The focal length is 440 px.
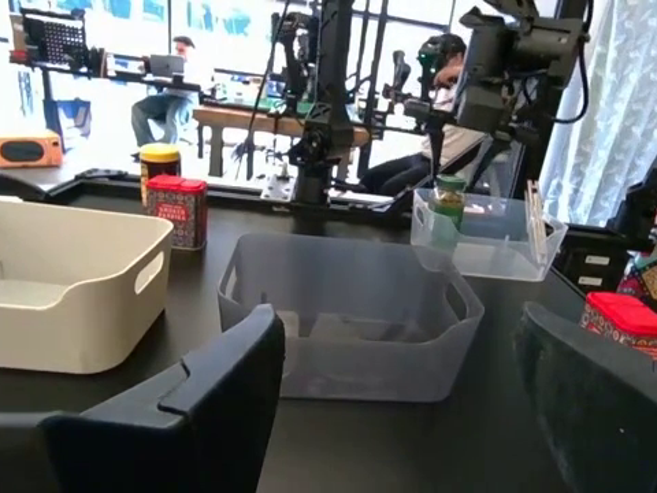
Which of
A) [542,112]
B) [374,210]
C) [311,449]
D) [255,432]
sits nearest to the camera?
[255,432]

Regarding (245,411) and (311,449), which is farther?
(311,449)

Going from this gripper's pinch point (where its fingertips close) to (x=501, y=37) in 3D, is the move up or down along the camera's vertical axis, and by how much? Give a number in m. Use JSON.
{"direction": "up", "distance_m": 0.264}

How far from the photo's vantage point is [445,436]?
0.367m

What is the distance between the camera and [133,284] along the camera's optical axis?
394mm

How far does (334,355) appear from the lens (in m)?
0.356

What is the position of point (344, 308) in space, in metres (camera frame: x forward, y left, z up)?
(0.474, -0.018, -0.067)

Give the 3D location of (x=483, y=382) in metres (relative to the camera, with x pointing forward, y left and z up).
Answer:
(0.435, -0.157, -0.137)

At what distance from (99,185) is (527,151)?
0.783 m

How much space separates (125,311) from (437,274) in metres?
0.290

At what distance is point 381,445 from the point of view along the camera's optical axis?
350 mm

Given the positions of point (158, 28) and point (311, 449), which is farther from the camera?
point (158, 28)

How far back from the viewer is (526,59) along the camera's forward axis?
51.1 centimetres

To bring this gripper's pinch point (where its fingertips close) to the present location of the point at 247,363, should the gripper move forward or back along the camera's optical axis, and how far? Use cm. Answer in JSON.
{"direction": "back", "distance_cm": 3.0}

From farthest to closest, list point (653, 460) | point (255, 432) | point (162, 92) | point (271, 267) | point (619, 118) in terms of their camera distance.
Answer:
point (162, 92)
point (619, 118)
point (271, 267)
point (255, 432)
point (653, 460)

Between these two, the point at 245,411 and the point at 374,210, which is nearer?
the point at 245,411

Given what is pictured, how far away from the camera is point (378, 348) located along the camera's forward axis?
35.1cm

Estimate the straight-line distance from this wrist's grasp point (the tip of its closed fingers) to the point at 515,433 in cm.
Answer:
33.7

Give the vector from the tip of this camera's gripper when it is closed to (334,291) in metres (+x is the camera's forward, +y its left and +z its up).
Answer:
(0.356, 0.010, -0.026)

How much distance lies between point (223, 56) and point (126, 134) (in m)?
0.915

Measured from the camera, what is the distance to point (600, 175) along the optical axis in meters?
2.511

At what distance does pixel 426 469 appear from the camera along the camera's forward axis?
13.14 inches

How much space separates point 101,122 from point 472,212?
3326 millimetres

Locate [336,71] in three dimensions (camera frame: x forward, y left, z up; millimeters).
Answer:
(682, -13, 268)

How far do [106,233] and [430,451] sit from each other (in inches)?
16.15

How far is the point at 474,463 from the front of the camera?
343 millimetres

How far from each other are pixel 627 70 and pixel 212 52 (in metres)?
2.694
